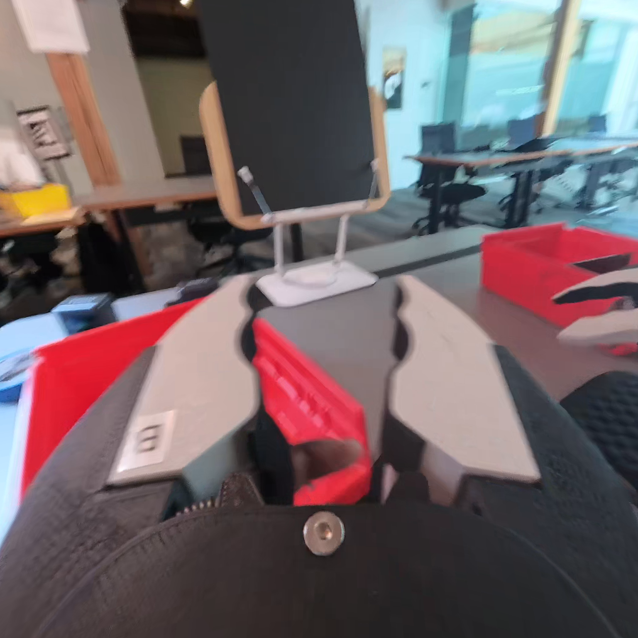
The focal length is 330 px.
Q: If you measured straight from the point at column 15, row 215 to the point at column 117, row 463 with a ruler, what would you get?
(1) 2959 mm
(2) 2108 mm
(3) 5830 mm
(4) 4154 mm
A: (2)
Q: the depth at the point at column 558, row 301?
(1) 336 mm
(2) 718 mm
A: (1)
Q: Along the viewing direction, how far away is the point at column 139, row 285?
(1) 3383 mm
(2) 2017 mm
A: (2)
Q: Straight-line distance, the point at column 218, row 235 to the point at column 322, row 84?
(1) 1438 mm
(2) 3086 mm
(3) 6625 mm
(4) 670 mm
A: (1)
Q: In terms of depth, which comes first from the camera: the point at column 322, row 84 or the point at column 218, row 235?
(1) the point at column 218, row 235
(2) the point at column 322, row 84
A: (2)
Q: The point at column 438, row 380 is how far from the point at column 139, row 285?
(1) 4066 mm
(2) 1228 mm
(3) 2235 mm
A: (3)
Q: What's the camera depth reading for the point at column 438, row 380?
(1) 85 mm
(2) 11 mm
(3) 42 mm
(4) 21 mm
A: (1)
